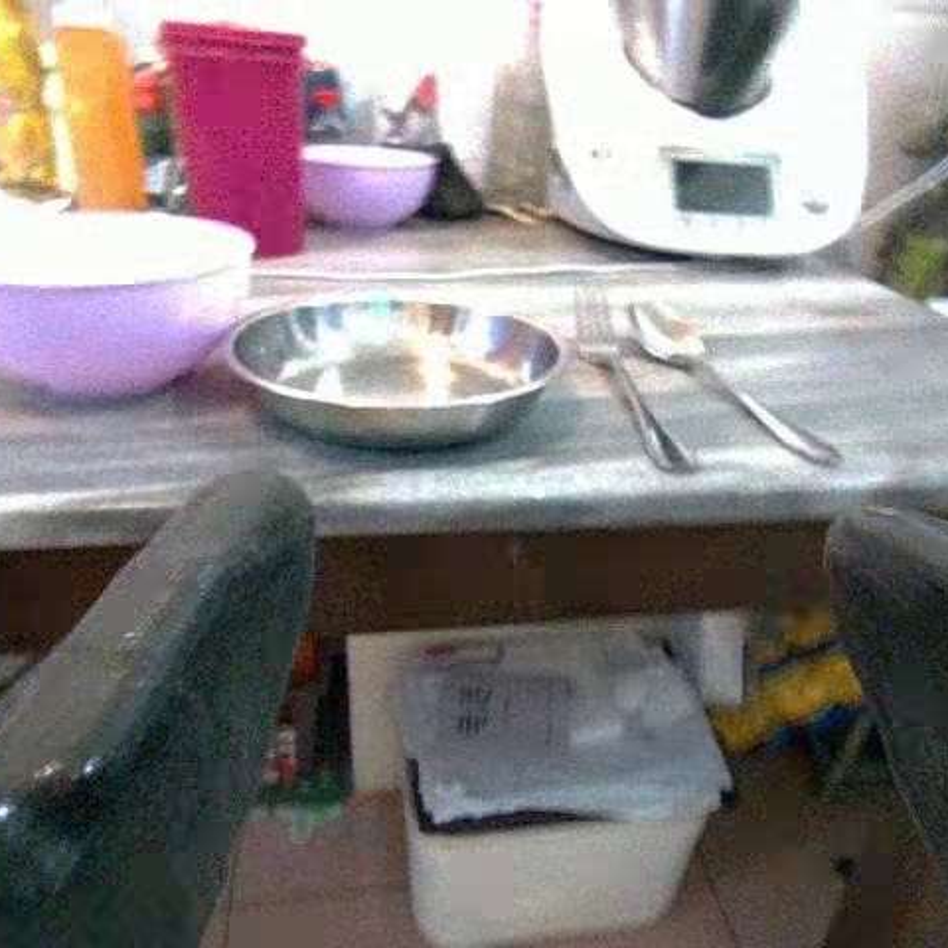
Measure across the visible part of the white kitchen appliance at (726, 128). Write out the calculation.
True size ≈ 29.2 cm
Edges: (553, 128), (866, 128)
Apparent size = 866 − 553 = 313 px
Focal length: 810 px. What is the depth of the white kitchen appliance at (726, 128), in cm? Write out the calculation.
Distance = focal length × true size ÷ apparent size = 810 × 29.2 ÷ 313 = 75.6 cm
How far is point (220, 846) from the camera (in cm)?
7.5
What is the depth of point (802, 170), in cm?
72.5
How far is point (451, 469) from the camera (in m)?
0.34
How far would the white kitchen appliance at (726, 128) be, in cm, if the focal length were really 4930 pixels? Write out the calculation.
Distance = focal length × true size ÷ apparent size = 4930 × 29.2 ÷ 313 = 459.9 cm
